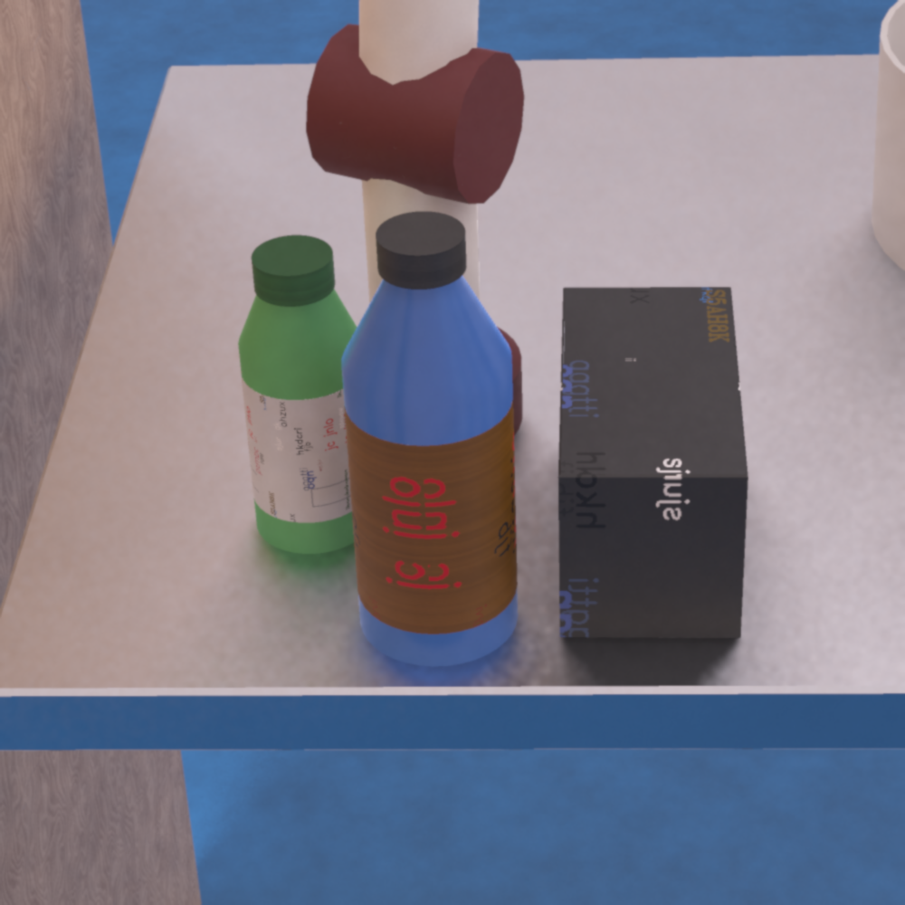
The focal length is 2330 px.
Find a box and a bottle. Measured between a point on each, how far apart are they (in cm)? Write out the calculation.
Box: pixel (651, 464), depth ≈ 81.5 cm
Bottle: pixel (431, 453), depth ≈ 79.0 cm
Difference across the image ≈ 7.7 cm
Depth difference = 81.5 − 79.0 = 2.5 cm
Distance = √(difference across the image² + depth difference²) = √(7.7² + 2.5²) = 8.1 cm
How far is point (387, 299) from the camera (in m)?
0.779
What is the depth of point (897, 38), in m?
1.079
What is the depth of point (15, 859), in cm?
109.9
